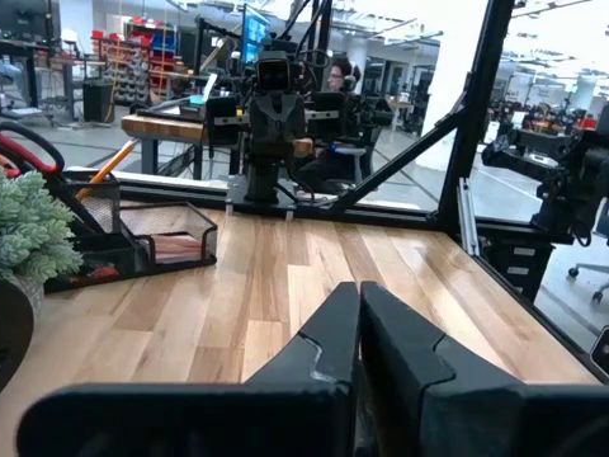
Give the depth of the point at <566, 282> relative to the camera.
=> 118.3 in
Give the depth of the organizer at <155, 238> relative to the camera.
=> 19.9 in
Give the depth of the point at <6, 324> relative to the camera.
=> 10.5 in
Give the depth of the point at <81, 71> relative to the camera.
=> 203.2 in
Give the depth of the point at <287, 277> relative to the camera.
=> 21.2 in
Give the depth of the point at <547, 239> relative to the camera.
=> 31.8 in
